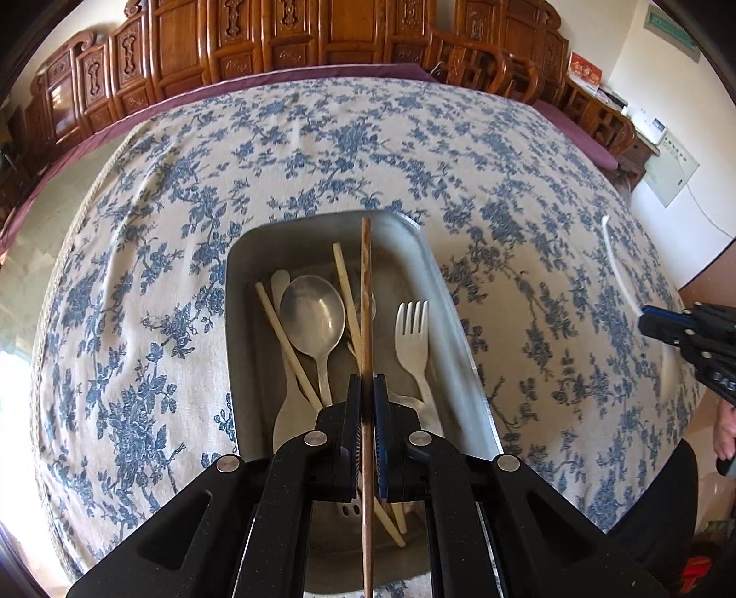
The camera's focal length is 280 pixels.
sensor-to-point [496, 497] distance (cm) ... 5.7
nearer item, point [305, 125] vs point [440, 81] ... point [305, 125]
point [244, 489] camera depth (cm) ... 6.1
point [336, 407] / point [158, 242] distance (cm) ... 25.2
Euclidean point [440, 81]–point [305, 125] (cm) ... 85.6
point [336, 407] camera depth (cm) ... 9.9
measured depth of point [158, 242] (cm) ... 21.8
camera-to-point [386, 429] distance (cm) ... 8.6
